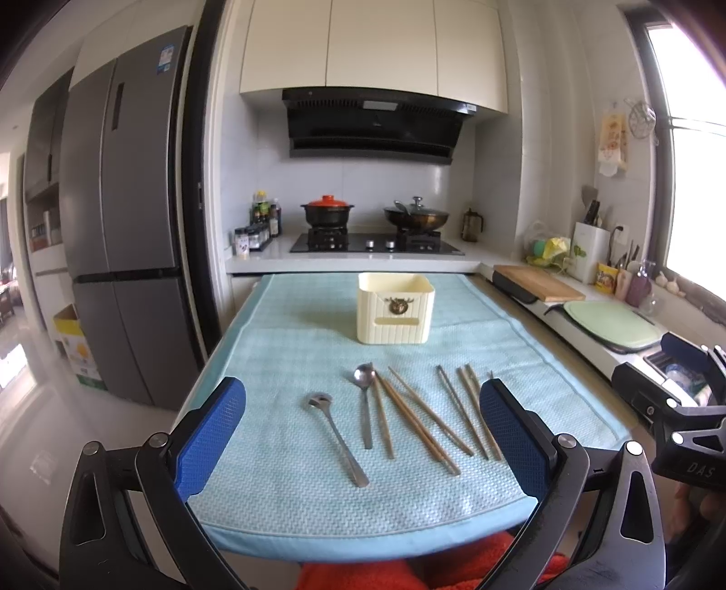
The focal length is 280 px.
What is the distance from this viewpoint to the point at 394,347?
60.6 centimetres

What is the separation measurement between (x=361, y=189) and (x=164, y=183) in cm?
103.5

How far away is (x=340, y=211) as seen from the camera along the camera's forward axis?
4.006ft

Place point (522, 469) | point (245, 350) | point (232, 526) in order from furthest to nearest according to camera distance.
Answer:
point (245, 350)
point (232, 526)
point (522, 469)

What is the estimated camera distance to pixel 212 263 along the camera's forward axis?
0.931 meters

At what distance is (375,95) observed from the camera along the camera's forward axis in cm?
98.0

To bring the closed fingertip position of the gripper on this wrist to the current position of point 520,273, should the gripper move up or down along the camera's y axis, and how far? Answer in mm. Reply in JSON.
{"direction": "up", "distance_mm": 131}

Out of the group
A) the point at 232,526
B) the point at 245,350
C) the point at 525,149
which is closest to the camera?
the point at 232,526

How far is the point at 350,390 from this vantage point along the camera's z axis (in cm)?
47.6

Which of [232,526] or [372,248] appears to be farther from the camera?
[372,248]

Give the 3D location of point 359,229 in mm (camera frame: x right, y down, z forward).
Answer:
(-6, -407, 1584)

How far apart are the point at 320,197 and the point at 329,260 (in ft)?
2.081

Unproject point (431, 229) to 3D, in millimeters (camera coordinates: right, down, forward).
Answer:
(333, -333, 1256)

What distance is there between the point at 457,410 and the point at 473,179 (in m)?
1.514

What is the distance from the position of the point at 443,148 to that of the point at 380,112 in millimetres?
406

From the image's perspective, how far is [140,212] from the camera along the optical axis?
81.9cm

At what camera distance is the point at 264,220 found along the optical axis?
53.64 inches

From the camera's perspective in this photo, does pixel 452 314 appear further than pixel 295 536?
Yes

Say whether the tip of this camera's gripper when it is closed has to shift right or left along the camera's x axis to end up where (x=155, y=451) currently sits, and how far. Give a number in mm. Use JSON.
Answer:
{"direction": "left", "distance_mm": 61}

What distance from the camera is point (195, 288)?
95.8 centimetres

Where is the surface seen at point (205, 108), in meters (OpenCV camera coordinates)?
(-0.544, -0.672, 0.698)

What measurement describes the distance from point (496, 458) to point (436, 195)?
1503 millimetres

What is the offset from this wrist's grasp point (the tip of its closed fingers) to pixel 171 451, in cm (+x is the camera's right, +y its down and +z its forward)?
(-5.6, 1.0, -7.1)

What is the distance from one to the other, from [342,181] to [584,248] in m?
1.274

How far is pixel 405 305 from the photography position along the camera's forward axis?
58.0 centimetres

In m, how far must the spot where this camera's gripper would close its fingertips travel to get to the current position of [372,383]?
0.384

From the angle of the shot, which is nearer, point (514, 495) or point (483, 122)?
point (514, 495)
